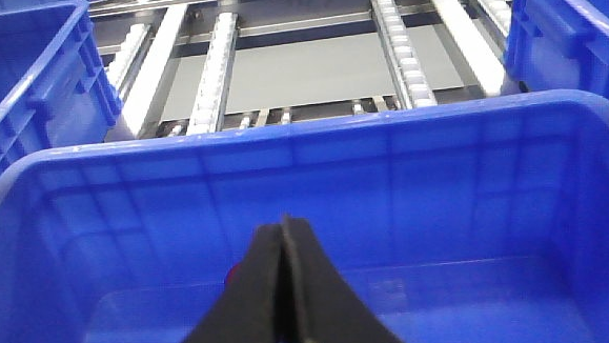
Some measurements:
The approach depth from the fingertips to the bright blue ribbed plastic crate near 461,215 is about 26.8 centimeters.
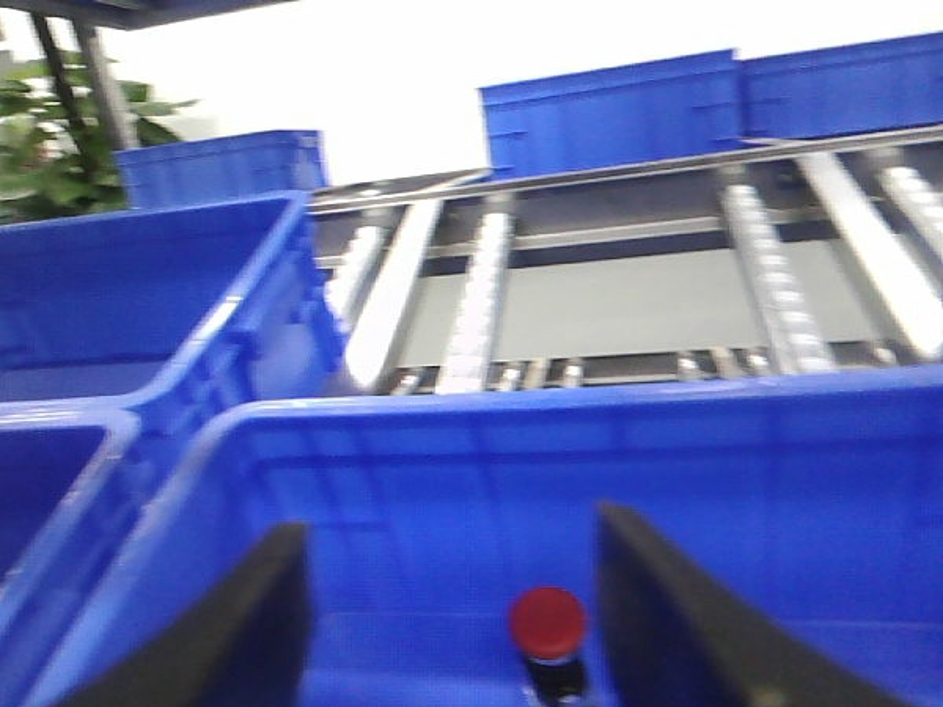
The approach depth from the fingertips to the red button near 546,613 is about 21.5 centimeters.
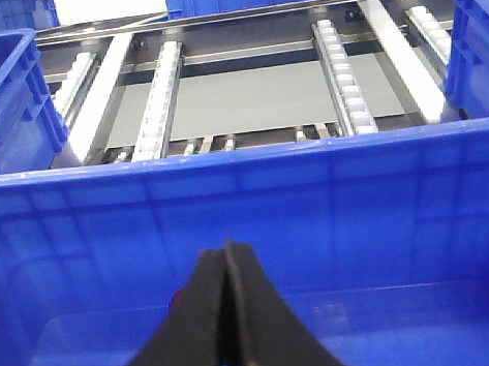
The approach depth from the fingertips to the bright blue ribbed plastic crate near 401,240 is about 26.8 centimeters.
